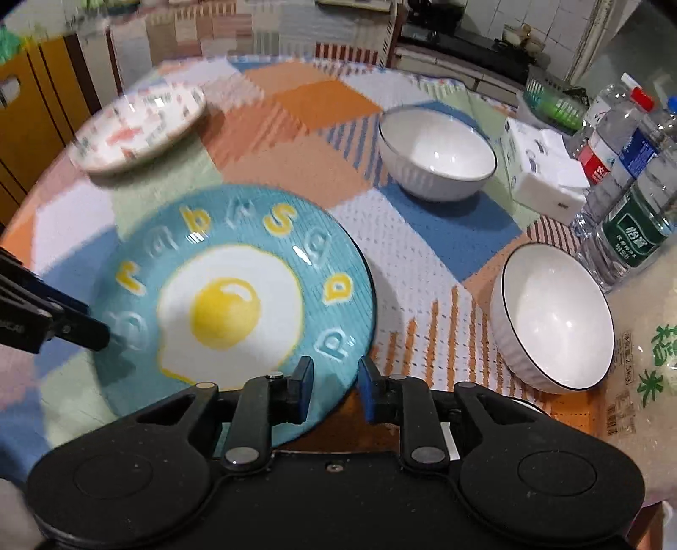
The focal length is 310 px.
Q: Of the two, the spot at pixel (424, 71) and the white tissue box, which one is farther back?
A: spot at pixel (424, 71)
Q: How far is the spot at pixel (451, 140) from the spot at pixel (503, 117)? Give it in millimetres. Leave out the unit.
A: 261
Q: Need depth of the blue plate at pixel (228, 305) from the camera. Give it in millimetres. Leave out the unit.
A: 215
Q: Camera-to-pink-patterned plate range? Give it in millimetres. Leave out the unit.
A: 333
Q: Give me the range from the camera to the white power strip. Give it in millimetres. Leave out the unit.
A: not in the image
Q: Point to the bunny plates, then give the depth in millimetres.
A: can't see any bunny plates
